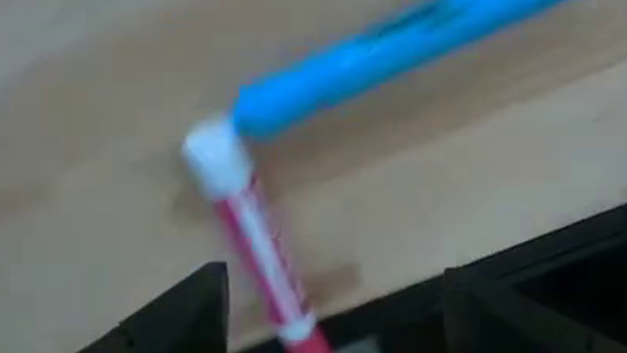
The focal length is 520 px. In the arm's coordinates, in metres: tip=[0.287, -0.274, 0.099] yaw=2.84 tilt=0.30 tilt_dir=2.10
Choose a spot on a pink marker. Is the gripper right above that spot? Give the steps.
Pink marker: at (217, 158)
Going straight down, the gripper lands at: (270, 128)
Error right in the image ≈ -0.019 m
Error up in the image ≈ -0.004 m
Image right, in the arm's axes = (cos(yaw), sin(yaw)) = (cos(2.84), sin(2.84)) = (-0.955, 0.297)
Image up, in the arm's axes = (-sin(yaw), cos(yaw)) = (-0.297, -0.955)
Move = error right * image right + error up * image up = -0.019 * (-0.955, 0.297) + (-0.004) * (-0.297, -0.955) = (0.019, -0.002) m
Goal = tip + move = (0.287, -0.274) + (0.019, -0.002) = (0.306, -0.276) m
Distance to move = sqrt(0.019^2 + (-0.002)^2) = 0.019 m
Lined up (within 0.02 m)? 0.019 < 0.02, so yes
